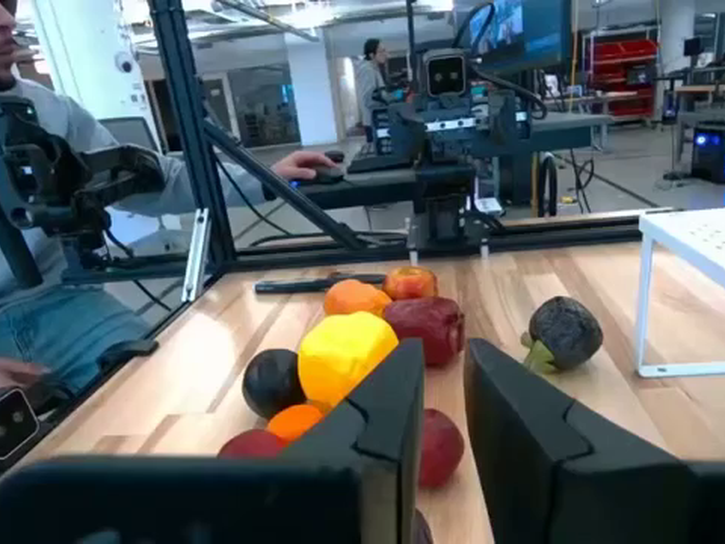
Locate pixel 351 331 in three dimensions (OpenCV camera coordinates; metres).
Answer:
(-0.008, 0.046, 0.378)

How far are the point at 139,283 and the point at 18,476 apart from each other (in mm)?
810

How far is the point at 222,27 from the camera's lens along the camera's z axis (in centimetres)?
420.9

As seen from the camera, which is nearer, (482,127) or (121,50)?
(482,127)

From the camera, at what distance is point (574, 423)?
65mm

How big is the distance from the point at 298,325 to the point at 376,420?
1.707 ft

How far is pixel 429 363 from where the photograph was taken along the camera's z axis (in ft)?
1.48

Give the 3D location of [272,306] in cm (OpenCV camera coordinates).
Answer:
(-11.5, 4.4, 64.7)

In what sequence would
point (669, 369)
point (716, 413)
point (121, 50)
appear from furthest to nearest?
1. point (121, 50)
2. point (669, 369)
3. point (716, 413)

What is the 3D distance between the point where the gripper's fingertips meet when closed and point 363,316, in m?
0.29

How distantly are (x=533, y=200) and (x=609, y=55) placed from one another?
3.88 m

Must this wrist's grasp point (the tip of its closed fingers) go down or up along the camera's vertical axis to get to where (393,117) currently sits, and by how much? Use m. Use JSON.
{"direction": "up", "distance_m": 0.192}

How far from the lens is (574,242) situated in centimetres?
71.7

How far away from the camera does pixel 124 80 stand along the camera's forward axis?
3.72m

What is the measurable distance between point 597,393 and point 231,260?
0.59 meters

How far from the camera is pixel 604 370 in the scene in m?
0.41

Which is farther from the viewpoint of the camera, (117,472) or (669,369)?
(669,369)

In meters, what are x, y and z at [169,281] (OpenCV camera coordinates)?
(-0.298, 0.016, 0.789)

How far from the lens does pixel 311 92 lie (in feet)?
14.18

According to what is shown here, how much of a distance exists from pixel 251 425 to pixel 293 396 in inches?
1.90

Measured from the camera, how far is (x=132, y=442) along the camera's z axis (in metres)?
0.41

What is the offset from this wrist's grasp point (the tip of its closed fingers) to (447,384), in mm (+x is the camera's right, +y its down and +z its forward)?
(56, 79, 317)

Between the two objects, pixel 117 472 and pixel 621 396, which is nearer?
pixel 117 472

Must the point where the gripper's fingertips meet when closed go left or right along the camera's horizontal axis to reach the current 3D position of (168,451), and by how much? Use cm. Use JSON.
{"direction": "left", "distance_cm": 16.9}

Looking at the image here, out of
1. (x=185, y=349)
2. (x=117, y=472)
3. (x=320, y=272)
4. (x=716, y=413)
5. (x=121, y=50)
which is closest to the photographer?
(x=117, y=472)

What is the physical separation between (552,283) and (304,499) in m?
0.61

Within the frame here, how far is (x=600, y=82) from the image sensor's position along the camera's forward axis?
4.50 metres
